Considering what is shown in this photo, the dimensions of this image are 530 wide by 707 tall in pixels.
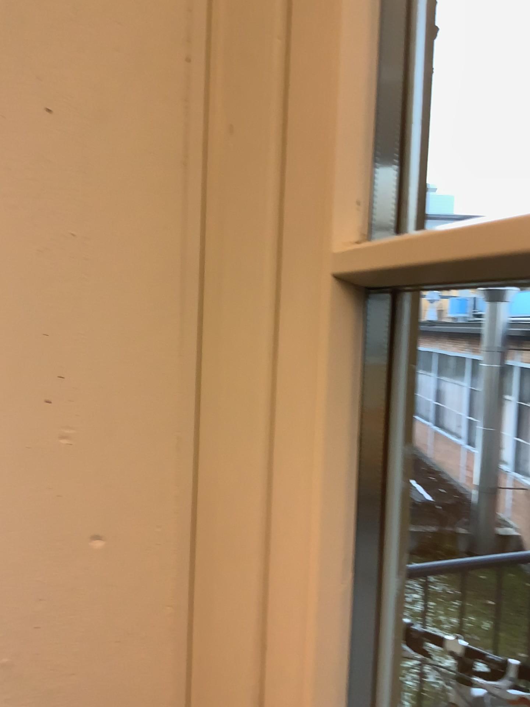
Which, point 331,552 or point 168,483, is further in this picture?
point 168,483

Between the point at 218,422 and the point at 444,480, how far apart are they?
1.17 feet

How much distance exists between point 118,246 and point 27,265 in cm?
9

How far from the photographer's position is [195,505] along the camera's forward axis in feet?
2.04

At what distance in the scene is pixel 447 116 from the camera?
75 centimetres

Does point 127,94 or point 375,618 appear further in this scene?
point 127,94

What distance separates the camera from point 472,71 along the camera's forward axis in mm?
755

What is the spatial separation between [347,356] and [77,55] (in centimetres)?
40

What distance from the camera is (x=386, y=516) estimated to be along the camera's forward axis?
1.43 feet

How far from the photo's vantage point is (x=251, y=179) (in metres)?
0.51

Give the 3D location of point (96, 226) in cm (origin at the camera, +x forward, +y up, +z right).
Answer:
(58, 12, -16)

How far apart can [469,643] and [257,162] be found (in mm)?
696

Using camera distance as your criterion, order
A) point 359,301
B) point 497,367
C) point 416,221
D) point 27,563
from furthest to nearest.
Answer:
point 497,367 > point 27,563 > point 416,221 > point 359,301

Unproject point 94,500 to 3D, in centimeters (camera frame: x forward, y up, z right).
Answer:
(59, -16, -17)

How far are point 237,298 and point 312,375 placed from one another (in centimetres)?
14

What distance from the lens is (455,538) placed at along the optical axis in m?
0.78

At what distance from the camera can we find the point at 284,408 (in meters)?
0.46

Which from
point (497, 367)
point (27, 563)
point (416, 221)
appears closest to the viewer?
point (416, 221)

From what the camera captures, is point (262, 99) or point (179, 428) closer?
point (262, 99)

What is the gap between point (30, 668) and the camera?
58cm

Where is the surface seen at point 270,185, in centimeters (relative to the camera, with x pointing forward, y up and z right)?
(49, 13, 1)

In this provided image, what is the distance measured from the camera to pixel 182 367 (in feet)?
2.04

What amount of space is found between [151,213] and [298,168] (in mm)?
207
